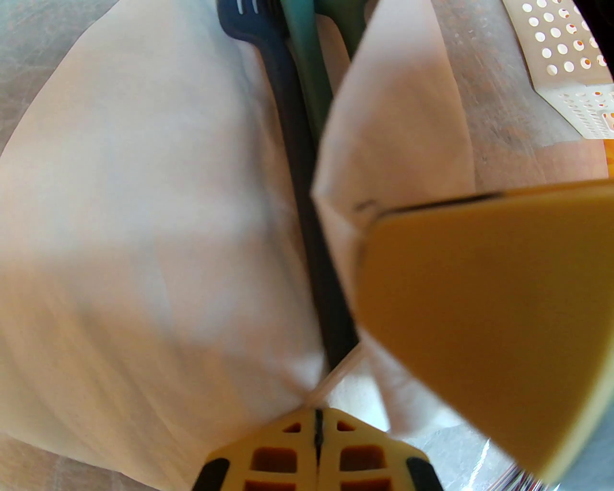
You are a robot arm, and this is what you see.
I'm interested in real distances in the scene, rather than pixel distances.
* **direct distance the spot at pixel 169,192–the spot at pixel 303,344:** 5.3cm
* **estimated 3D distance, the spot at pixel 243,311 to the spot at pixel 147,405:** 3.7cm
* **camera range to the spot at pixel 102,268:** 6.2cm
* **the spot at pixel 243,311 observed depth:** 7.9cm
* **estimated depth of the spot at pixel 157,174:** 6.7cm
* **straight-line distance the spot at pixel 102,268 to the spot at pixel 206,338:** 3.1cm
